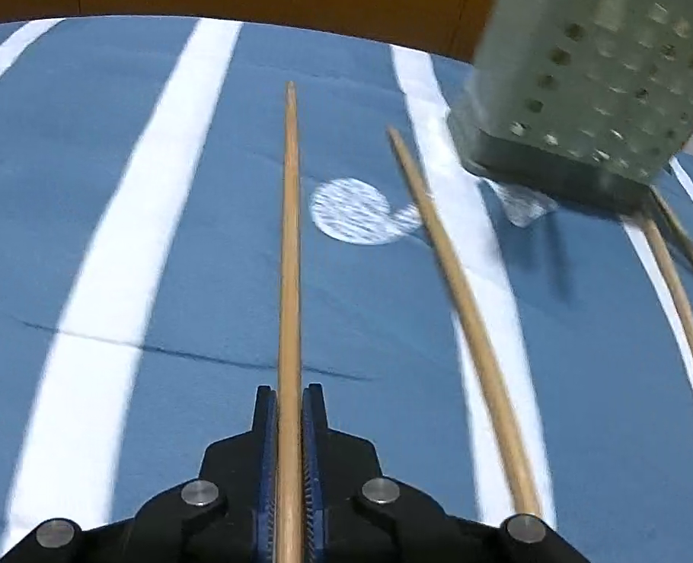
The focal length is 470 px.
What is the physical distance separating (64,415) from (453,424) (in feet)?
0.39

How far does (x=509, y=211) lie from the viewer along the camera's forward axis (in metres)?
0.22

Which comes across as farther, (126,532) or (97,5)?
(97,5)

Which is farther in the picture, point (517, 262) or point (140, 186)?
point (517, 262)

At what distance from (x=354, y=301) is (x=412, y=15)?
4.473 ft

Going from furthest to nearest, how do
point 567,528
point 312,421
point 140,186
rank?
1. point 140,186
2. point 567,528
3. point 312,421

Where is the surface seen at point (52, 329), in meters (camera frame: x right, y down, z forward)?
(-0.093, 0.015, 0.128)

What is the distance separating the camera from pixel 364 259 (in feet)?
0.58

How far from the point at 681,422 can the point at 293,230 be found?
0.633 feet

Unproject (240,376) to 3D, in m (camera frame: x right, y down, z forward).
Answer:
(-0.032, 0.029, 0.137)

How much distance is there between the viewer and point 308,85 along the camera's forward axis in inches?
9.83

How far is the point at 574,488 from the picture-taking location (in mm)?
139

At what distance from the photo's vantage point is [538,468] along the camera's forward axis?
0.462ft

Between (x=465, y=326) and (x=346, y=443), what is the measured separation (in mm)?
88

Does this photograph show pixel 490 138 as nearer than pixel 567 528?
No

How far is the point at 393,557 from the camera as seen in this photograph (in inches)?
2.63

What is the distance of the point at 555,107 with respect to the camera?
20.4 cm

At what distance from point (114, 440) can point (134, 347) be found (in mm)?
31

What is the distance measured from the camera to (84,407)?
0.383ft

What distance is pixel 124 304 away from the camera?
0.461 feet

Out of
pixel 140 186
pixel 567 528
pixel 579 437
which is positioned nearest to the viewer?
pixel 567 528

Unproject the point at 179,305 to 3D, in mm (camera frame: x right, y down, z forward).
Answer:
(-54, 8, 146)
